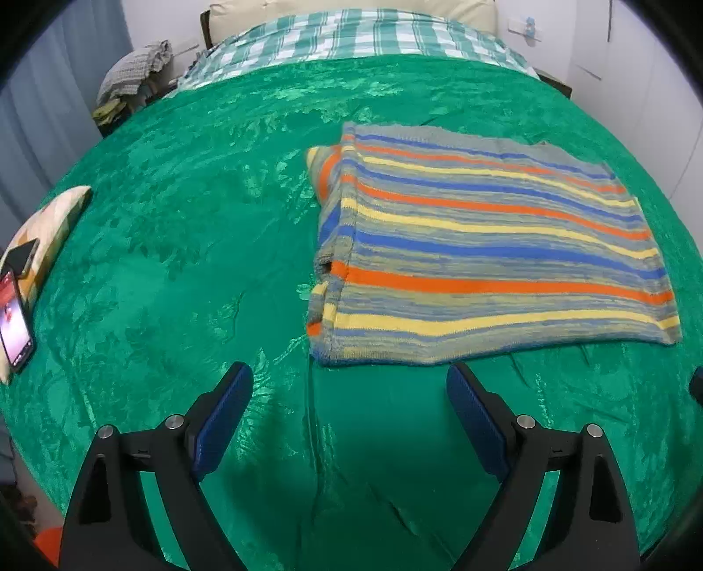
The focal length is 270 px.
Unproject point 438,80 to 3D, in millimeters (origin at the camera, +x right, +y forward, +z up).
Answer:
(193, 425, 452)

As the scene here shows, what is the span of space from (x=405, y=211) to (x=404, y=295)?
0.075 metres

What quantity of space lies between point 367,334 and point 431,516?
110mm

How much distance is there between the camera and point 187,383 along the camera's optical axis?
0.144 meters

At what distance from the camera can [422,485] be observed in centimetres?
10.8

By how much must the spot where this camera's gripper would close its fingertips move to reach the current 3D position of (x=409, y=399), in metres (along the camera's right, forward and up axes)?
(0.033, 0.004, -0.022)

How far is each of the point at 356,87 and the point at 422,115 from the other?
0.589 feet

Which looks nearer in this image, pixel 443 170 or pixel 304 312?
pixel 304 312

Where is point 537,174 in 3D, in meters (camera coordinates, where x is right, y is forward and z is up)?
(0.214, 0.231, 0.133)

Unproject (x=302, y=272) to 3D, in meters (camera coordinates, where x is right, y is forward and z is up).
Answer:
(-0.031, 0.182, 0.013)

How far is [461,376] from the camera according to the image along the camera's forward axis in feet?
0.340

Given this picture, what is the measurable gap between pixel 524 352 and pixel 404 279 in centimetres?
9.1

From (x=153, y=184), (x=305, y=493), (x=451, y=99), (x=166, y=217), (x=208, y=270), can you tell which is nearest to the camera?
(x=305, y=493)

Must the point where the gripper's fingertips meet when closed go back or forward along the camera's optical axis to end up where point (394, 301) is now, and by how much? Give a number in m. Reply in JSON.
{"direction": "forward", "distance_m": 0.032}

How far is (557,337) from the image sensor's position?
0.140 m

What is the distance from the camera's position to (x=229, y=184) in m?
0.246

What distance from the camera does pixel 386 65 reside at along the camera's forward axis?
0.524 m

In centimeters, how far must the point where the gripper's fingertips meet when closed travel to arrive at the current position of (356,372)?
1.7

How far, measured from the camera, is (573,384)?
4.81 inches

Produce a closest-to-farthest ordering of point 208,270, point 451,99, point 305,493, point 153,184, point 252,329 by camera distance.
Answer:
point 305,493, point 252,329, point 208,270, point 153,184, point 451,99

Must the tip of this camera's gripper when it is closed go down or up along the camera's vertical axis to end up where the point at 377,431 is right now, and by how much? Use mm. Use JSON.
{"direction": "down", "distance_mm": 37}

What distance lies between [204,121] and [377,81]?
1.127 ft

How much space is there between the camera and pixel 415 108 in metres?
0.322

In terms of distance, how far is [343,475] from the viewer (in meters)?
0.114

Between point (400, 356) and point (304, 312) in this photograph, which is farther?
point (304, 312)

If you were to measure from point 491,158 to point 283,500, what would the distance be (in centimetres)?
35.2
